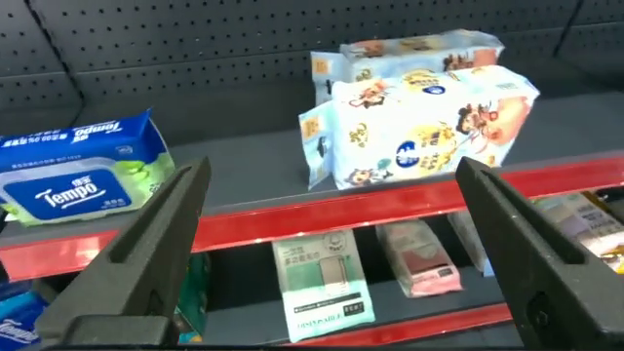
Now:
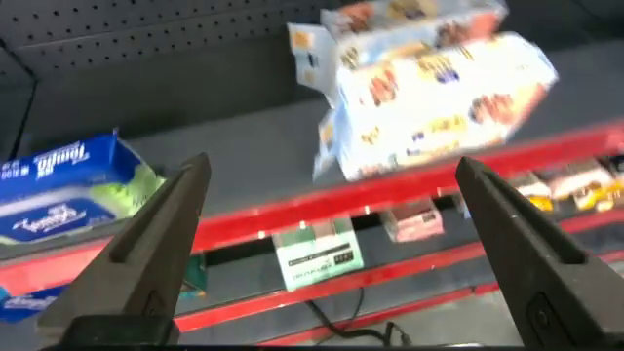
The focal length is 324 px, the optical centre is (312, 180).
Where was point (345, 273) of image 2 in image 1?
[355, 327]
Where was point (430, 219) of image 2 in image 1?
[447, 274]
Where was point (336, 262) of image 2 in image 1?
[346, 313]
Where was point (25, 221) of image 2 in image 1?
[49, 191]
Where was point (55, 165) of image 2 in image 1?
[90, 133]
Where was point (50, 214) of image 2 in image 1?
[73, 185]
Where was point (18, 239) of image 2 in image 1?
[35, 216]
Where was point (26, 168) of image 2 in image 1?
[65, 134]
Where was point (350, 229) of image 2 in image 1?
[361, 278]
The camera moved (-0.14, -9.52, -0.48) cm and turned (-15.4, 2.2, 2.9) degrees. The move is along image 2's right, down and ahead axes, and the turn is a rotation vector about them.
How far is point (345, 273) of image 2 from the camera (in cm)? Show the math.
Match in image 1: (355, 327)
Lens distortion: small
With the camera's turn undone = (355, 327) rotated by (15.4, -2.2, -2.9) degrees = (344, 229)
Disparity in y = 229 − 273 = -44 px
Pixels from centre = 229 − 180 = 49 px
Depth = (focal length × move down − pixels from centre × move ahead) ÷ disparity = (324 × (-9.52) − 49 × (-0.48)) ÷ (-44) = (-3084.48 − (-23.52)) ÷ (-44) = -3060.96 ÷ (-44) = 69.6 cm
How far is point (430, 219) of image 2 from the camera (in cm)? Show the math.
Match in image 1: (447, 274)
Lens distortion: small
With the camera's turn undone = (447, 274) rotated by (15.4, -2.2, -2.9) degrees = (430, 178)
Disparity in y = 178 − 219 = -41 px
Pixels from centre = 178 − 180 = -2 px
Depth = (focal length × move down − pixels from centre × move ahead) ÷ disparity = (324 × (-9.52) − (-2) × (-0.48)) ÷ (-41) = (-3084.48 − 0.96) ÷ (-41) = -3085.44 ÷ (-41) = 75.3 cm
